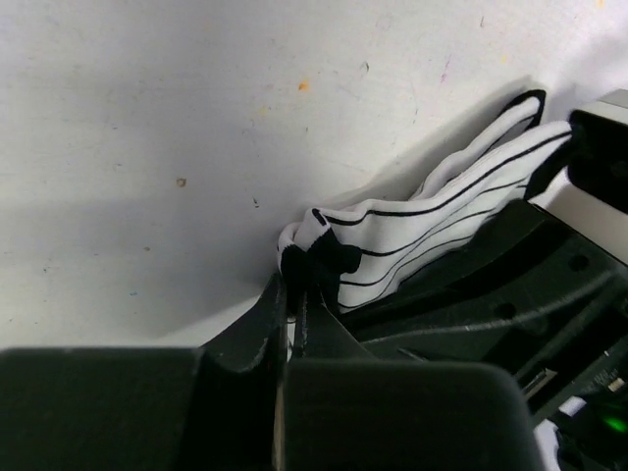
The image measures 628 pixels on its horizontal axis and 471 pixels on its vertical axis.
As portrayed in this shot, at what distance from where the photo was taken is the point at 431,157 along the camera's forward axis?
6.26 inches

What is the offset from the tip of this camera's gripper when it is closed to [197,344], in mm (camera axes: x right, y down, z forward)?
(-39, 24, 1)

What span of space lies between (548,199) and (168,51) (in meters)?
0.20

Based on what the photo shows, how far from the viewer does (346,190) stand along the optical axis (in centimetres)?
14.4

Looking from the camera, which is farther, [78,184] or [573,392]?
[573,392]

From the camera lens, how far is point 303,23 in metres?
0.10

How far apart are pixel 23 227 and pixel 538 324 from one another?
0.17 metres

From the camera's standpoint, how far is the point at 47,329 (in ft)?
0.36

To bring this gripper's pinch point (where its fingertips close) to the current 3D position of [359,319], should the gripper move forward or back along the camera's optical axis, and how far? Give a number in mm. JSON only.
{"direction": "forward", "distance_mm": 20}

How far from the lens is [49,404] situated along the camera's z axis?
0.03 metres

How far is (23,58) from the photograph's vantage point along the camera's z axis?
0.238ft

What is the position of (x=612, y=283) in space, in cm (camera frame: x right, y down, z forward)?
(11.3, 1.7, 14.2)

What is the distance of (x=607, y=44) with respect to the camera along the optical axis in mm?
179

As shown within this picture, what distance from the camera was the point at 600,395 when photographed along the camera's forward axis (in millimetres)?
194

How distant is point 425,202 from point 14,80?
125 millimetres

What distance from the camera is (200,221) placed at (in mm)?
117

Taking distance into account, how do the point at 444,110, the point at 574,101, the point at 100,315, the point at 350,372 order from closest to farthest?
the point at 350,372
the point at 100,315
the point at 444,110
the point at 574,101

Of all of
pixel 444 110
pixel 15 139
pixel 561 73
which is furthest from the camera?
pixel 561 73

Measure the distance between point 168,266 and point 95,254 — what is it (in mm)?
21

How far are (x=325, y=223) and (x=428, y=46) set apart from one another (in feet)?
0.22

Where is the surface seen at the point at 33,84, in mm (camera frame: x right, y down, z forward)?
(-56, -31, 76)

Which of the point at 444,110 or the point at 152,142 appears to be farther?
the point at 444,110

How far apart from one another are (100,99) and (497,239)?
0.17m

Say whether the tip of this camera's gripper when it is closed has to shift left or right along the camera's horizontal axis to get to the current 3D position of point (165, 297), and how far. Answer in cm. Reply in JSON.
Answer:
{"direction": "left", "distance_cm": 4.3}

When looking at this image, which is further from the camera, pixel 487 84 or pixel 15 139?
pixel 487 84

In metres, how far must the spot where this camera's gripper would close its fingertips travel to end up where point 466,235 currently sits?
0.09

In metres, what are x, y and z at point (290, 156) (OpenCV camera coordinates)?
(-0.007, -0.026, 0.121)
